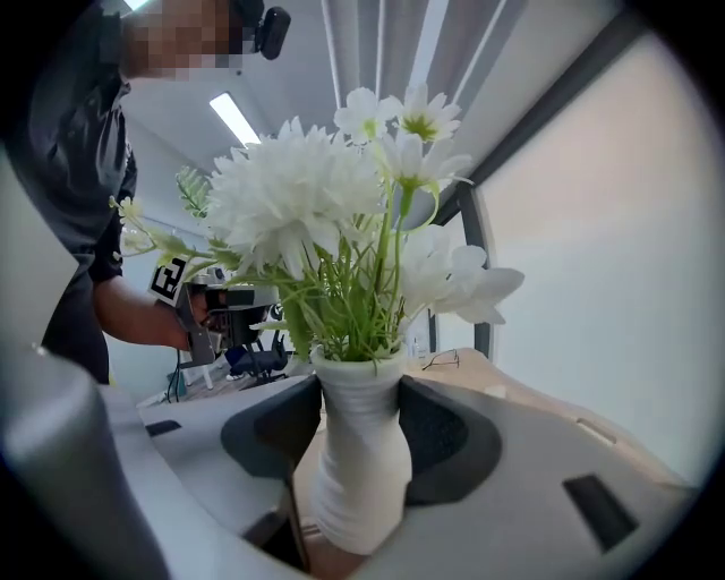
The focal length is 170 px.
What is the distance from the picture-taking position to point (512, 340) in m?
0.772

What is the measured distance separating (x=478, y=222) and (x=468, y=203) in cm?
14.9

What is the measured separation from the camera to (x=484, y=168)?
745mm

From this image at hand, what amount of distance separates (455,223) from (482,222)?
0.286m

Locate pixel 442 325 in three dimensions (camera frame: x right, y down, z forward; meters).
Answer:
(0.858, 0.360, 1.723)

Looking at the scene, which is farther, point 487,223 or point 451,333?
point 451,333

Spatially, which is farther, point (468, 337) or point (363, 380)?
point (468, 337)

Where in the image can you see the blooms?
[330,209]

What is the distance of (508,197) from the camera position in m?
0.684

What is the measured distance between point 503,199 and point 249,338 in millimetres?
1222

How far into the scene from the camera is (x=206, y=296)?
7.08 inches

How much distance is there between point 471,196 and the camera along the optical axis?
956 millimetres

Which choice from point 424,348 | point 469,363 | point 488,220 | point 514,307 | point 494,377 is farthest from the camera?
point 424,348

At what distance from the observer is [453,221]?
1.243 meters

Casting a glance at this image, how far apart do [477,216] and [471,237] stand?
143 mm

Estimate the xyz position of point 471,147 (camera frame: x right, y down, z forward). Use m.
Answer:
(0.557, -0.736, 0.629)

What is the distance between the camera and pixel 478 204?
94.4cm

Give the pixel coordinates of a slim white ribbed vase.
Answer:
(360, 465)

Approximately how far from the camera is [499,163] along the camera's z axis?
2.128 feet
